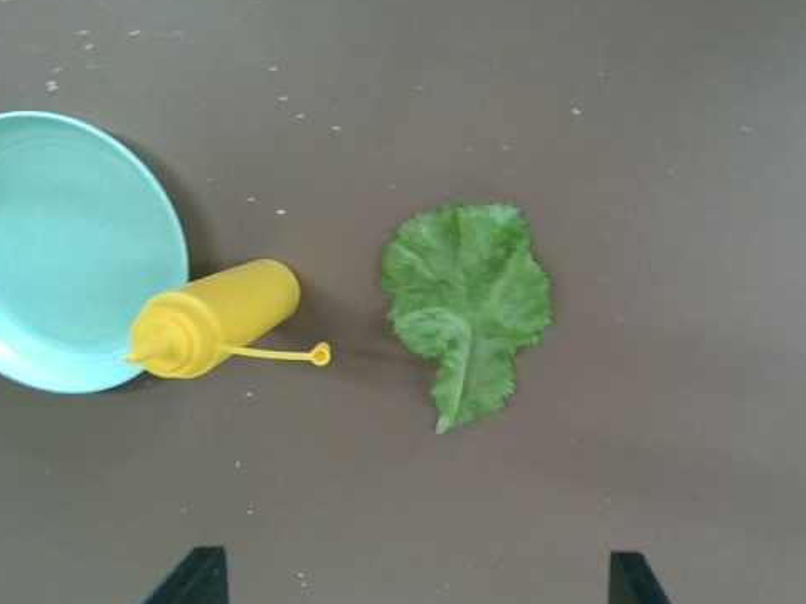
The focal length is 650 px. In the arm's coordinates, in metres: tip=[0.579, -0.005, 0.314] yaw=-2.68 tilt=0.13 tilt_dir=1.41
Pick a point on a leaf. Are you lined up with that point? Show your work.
Leaf: pixel (465, 283)
Where the gripper would land: (479, 320)
Gap right in the picture ≈ -0.009 m
Gap up in the picture ≈ 0.026 m
Picture right, in the arm's axes = (cos(yaw), sin(yaw)) = (cos(-2.68), sin(-2.68)) = (-0.895, -0.445)
Picture up, in the arm's axes = (-sin(yaw), cos(yaw)) = (0.445, -0.895)
Move = gap right × picture right + gap up × picture up = -0.009 × (-0.895, -0.445) + 0.026 × (0.445, -0.895) = (0.020, -0.019) m
Target = tip + move = (0.579, -0.005) + (0.020, -0.019) = (0.599, -0.024) m
Length of the move = √(0.020² + (-0.019)²) = 0.028 m
Lined up (within 0.02 m)? 0.028 ≥ 0.02, so no
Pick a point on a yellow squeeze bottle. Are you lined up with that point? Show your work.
Yellow squeeze bottle: pixel (190, 327)
Where the gripper would land: (479, 320)
Gap right in the picture ≈ -0.140 m
Gap up in the picture ≈ 0.025 m
Picture right, in the arm's axes = (cos(yaw), sin(yaw)) = (cos(-2.68), sin(-2.68)) = (-0.895, -0.445)
Picture up, in the arm's axes = (-sin(yaw), cos(yaw)) = (0.445, -0.895)
Move = gap right × picture right + gap up × picture up = -0.140 × (-0.895, -0.445) + 0.025 × (0.445, -0.895) = (0.136, 0.040) m
Target = tip + move = (0.579, -0.005) + (0.136, 0.040) = (0.715, 0.035) m
Length of the move = √(0.136² + 0.040²) = 0.142 m
Lined up (within 0.02 m)? 0.142 ≥ 0.02, so no
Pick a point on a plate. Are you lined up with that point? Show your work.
Plate: pixel (53, 233)
Where the gripper would land: (479, 320)
Gap right in the picture ≈ -0.311 m
Gap up in the picture ≈ 0.063 m
Picture right, in the arm's axes = (cos(yaw), sin(yaw)) = (cos(-2.68), sin(-2.68)) = (-0.895, -0.445)
Picture up, in the arm's axes = (-sin(yaw), cos(yaw)) = (0.445, -0.895)
Move = gap right × picture right + gap up × picture up = -0.311 × (-0.895, -0.445) + 0.063 × (0.445, -0.895) = (0.306, 0.082) m
Target = tip + move = (0.579, -0.005) + (0.306, 0.082) = (0.885, 0.077) m
Length of the move = √(0.306² + 0.082²) = 0.317 m
Lined up (within 0.02 m)? 0.317 ≥ 0.02, so no
